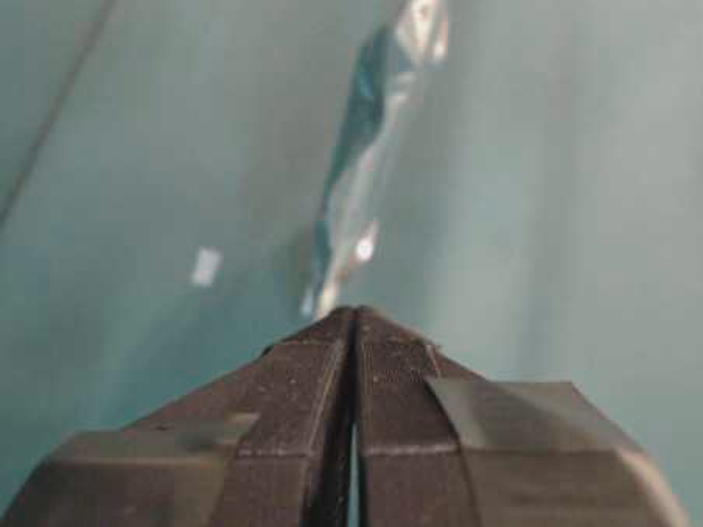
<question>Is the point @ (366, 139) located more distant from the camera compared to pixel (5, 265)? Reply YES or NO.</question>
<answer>YES</answer>
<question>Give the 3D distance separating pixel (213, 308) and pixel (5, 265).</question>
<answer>3.4 in</answer>
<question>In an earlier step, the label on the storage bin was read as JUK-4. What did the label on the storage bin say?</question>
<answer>JUK-4</answer>
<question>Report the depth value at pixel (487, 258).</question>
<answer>18.4 in</answer>
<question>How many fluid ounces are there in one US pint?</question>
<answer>There are 16 US fluid ounces in one US pint.</answer>
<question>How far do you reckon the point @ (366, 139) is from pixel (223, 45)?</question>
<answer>3.9 in</answer>
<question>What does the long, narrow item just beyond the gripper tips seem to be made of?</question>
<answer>It seems to be made of thin, shiny plastic or foil.</answer>
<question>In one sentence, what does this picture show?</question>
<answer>It shows a dark gripper pointing towards a thin, shiny, crumpled item on a blue-green surface.</answer>
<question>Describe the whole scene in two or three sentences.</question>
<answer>Two dark brown gripper fingers reach in from the bottom of the view, over a blue-green surface. A shiny, crinkled strip lies just beyond their tips, with a small white rectangle to its left. A dark line crosses the upper left corner, and the picture is rather blurry.</answer>
